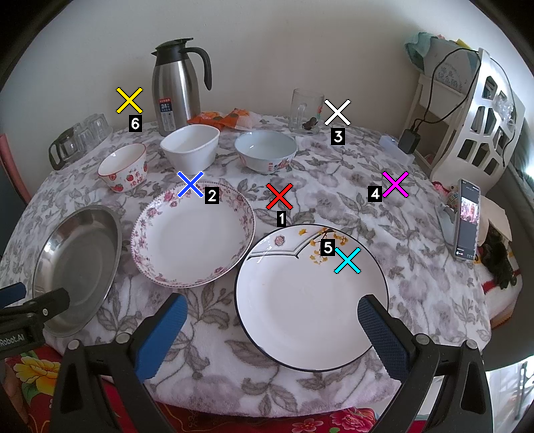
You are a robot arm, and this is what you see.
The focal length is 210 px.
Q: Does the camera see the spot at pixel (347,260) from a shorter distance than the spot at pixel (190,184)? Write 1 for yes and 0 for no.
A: 1
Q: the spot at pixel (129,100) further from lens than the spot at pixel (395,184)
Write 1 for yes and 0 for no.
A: 1
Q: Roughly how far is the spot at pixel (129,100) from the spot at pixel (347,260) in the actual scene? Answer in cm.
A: About 81.8 centimetres.
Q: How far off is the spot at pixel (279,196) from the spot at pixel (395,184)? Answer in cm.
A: It comes to 28.2 centimetres.
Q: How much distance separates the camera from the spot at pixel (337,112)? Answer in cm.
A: I'd estimate 57.7 centimetres.
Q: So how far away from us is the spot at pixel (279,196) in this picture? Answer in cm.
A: Maybe 34.0 centimetres.
